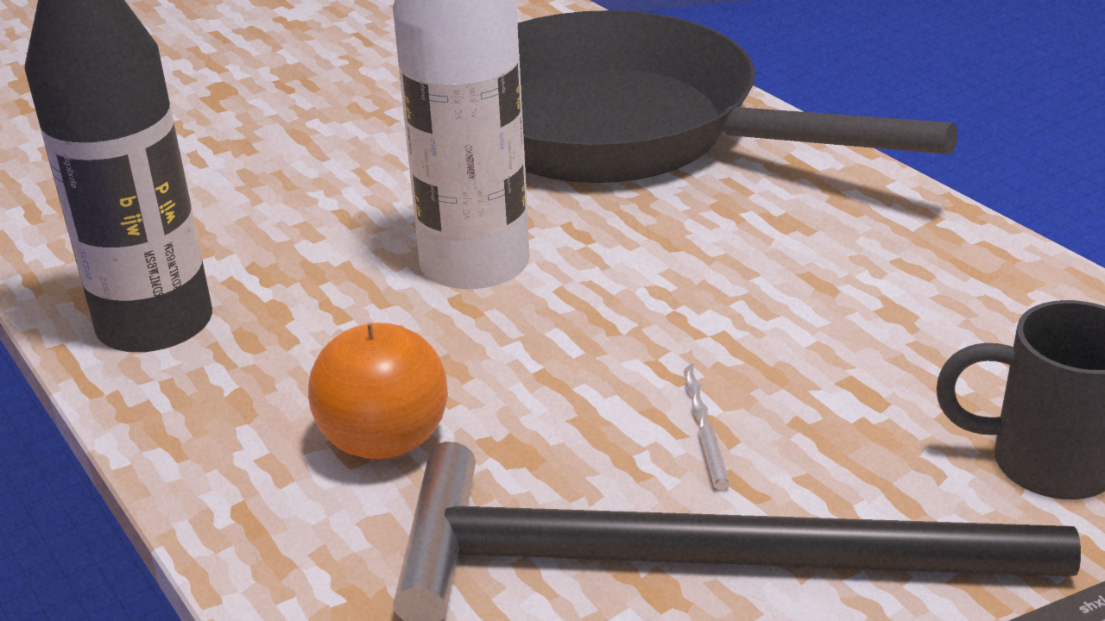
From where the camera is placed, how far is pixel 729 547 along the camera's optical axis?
0.720 m

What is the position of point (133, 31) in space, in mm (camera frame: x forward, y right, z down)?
(817, -239, -159)

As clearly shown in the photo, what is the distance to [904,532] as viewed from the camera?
715 mm

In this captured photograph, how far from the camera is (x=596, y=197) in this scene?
104.7 centimetres

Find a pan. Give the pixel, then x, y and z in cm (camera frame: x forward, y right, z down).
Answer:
(662, 95), at (117.2, 9.0, -17.6)

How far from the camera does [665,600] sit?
2.353ft

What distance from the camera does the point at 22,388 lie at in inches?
96.06

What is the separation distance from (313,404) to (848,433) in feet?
0.993

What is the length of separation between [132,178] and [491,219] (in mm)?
225

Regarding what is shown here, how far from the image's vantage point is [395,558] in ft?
2.455

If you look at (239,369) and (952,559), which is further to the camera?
(239,369)

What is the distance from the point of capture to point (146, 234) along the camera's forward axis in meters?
0.864

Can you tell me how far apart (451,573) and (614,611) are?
0.274 feet

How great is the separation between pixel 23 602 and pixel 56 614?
5.9cm

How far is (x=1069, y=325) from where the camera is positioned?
2.552ft

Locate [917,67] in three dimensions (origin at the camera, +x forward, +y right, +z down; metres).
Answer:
(3.341, 0.851, -0.567)

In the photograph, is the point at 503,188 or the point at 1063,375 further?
the point at 503,188

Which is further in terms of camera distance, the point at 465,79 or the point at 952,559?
the point at 465,79
